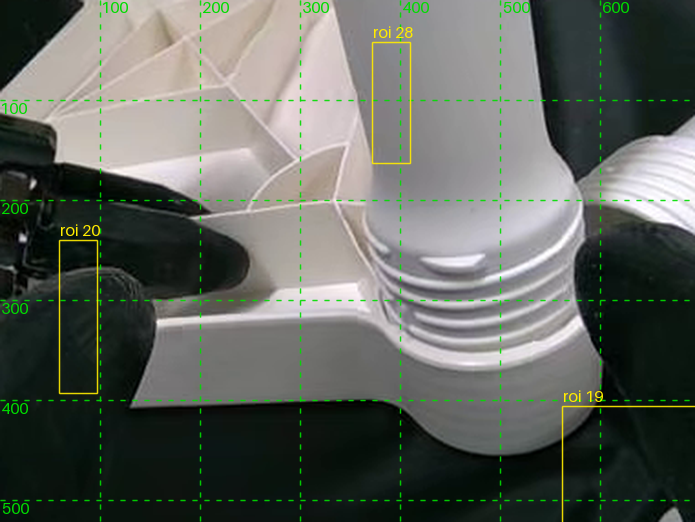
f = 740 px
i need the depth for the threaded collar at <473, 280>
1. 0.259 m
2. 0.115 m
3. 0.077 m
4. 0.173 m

4.

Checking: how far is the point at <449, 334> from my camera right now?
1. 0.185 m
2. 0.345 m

1.

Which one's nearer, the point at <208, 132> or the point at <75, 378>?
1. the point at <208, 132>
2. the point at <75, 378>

2.

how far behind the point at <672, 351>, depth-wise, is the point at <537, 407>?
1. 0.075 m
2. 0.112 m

2.

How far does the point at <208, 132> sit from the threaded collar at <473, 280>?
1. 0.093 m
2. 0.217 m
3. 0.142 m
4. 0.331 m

2.

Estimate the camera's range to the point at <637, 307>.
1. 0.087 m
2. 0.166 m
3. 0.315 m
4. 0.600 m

1.

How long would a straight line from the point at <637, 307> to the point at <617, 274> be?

0.006 m

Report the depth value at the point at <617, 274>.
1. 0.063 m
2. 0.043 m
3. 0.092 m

3.

